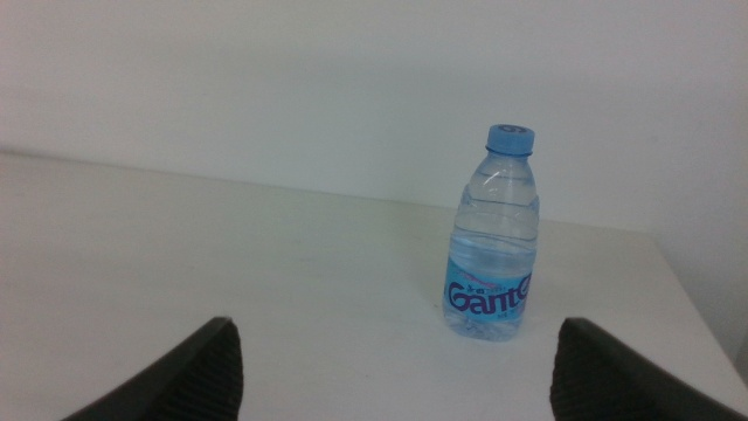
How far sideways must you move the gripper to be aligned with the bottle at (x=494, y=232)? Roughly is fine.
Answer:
8 cm to the right, more or less.
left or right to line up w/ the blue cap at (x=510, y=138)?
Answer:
I'm going with right.
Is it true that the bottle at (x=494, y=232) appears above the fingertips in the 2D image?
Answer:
Yes.
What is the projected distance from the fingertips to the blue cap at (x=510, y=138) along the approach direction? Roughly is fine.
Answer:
Estimated 25 cm.
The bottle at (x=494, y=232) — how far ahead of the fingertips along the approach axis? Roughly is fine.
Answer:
Looks like 25 cm.
